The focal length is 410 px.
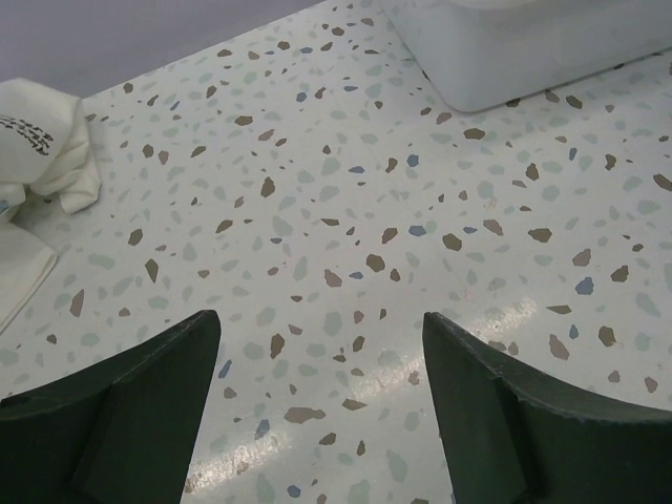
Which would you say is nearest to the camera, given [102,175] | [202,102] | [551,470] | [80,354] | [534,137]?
[551,470]

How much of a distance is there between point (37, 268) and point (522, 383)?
1.498 ft

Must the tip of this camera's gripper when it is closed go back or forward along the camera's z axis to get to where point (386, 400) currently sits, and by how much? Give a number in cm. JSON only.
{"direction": "forward", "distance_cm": 16.3}

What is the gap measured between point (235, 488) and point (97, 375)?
0.253 meters

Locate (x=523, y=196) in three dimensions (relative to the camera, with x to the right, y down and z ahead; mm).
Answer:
(168, -54, 379)

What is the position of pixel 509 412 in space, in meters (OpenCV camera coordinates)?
(0.031, 0.029, 0.075)

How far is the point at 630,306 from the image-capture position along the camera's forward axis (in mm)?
323

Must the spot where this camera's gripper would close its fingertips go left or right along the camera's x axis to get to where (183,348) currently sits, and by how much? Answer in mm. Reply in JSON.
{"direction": "left", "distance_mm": 36}

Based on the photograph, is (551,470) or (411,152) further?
(411,152)

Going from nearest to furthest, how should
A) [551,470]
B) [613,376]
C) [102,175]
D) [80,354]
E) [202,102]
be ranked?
[551,470], [613,376], [80,354], [102,175], [202,102]

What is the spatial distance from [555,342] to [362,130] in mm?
275

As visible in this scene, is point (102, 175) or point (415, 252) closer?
point (415, 252)

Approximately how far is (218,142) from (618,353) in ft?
1.392

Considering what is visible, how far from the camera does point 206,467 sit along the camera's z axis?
0.303 meters

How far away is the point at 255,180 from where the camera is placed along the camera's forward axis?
16.56 inches

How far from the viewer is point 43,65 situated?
19.36 inches

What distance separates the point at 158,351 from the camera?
0.102 m

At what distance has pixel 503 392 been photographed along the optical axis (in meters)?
0.079

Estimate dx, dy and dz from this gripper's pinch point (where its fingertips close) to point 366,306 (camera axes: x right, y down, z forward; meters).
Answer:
(0.029, 0.018, 0.199)

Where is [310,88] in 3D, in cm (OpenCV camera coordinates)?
(-3.8, -19.3, 47.4)

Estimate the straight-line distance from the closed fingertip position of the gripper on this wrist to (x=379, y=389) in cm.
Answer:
18.8

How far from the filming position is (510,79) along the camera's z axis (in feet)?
1.275

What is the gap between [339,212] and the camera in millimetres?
392

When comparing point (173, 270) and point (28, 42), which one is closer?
point (173, 270)

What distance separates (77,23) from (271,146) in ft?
0.926

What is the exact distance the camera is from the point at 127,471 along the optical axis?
8.3 centimetres

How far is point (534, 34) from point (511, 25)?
3.3 cm
